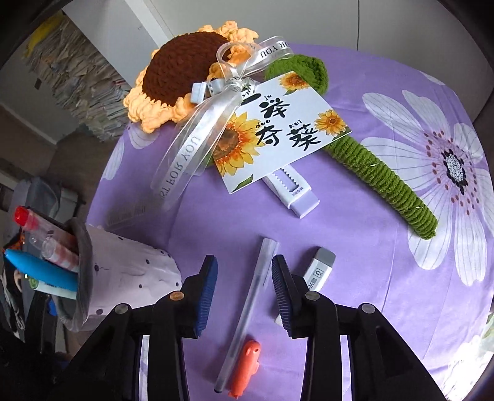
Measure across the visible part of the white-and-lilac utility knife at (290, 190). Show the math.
Physical size ≈ 2.5 cm
Edge pixels: (280, 200), (304, 178)
Size in pixels = √((304 − 280)² + (200 − 178)²) = 33 px
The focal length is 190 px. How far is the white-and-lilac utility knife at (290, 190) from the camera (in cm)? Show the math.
Distance = focal length × physical size / size in pixels = 190 × 2.5 / 33 = 14.4 cm
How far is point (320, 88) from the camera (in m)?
0.165
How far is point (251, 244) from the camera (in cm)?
15.0
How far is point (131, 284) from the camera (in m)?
0.099
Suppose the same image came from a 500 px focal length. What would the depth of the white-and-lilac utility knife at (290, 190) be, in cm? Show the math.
Distance = focal length × physical size / size in pixels = 500 × 2.5 / 33 = 37.9 cm
